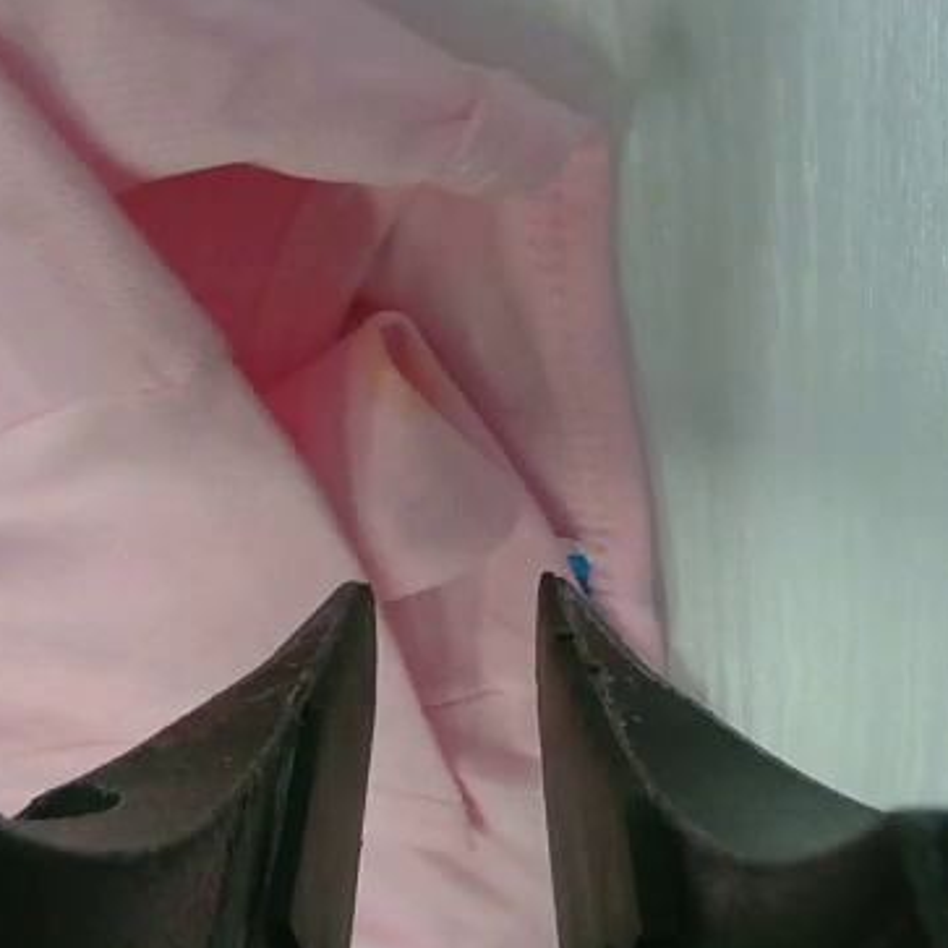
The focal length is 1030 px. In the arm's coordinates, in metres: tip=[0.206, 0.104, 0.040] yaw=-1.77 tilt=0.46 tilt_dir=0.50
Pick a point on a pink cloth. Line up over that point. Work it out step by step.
Pink cloth: at (306, 246)
Going straight down, the gripper lands at: (498, 524)
Gap right in the image ≈ -0.030 m
Gap up in the image ≈ 0.044 m
Image right, in the arm's axes = (cos(yaw), sin(yaw)) = (cos(-1.77), sin(-1.77)) = (-0.198, -0.980)
Image up, in the arm's axes = (-sin(yaw), cos(yaw)) = (0.980, -0.198)
Move = gap right * image right + gap up * image up = -0.030 * (-0.198, -0.980) + 0.044 * (0.980, -0.198) = (0.049, 0.021) m
New position = tip + move = (0.206, 0.104) + (0.049, 0.021) = (0.255, 0.125) m
Length of the move = sqrt(0.049^2 + 0.021^2) = 0.053 m
Lined up before the move (within 0.02 m)? 0.053 >= 0.02, so no
